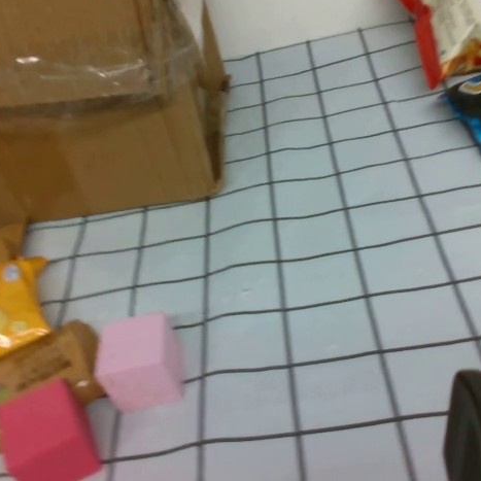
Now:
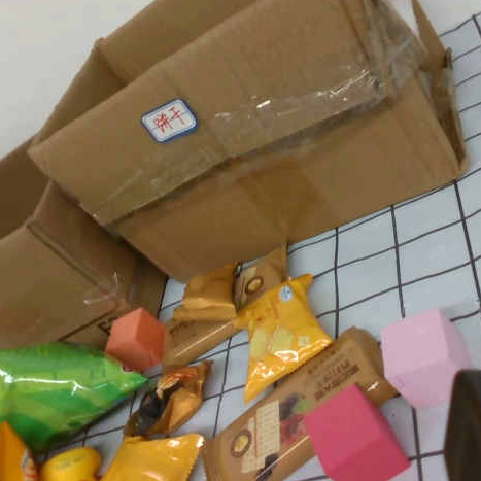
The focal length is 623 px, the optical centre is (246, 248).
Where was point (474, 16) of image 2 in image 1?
[258, 54]
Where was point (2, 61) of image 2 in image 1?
out of view
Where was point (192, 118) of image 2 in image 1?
out of view
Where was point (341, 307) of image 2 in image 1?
[70, 298]
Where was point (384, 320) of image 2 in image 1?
[111, 318]
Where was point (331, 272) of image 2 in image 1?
[68, 260]
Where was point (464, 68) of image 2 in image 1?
[239, 97]
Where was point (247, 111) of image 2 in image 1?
[7, 63]
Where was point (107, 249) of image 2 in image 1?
out of view
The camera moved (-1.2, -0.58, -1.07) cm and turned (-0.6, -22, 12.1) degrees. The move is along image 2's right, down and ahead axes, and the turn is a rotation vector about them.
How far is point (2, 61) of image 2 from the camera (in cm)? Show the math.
Same point in image 1: out of view, so can't triangulate
Estimated depth ≈ 62.5 cm
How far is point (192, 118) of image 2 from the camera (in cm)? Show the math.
Same point in image 1: out of view, so can't triangulate
Estimated depth ≈ 42.5 cm
